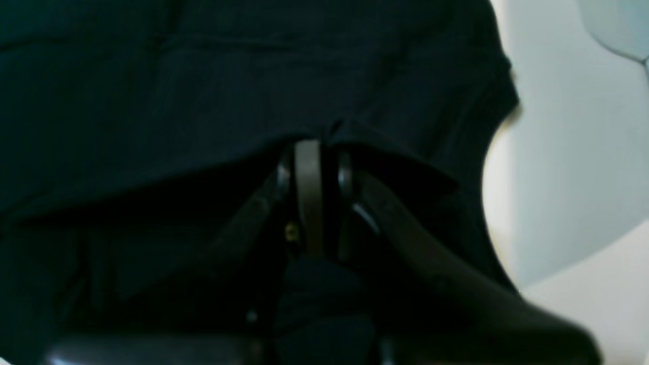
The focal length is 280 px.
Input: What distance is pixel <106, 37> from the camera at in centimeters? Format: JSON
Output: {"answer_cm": 19.2}
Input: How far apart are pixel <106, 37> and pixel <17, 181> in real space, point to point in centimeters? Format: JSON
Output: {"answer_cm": 11.0}
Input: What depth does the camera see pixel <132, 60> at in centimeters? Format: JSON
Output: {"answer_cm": 18.8}
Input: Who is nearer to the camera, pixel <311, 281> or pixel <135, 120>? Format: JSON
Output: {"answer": "pixel <311, 281>"}
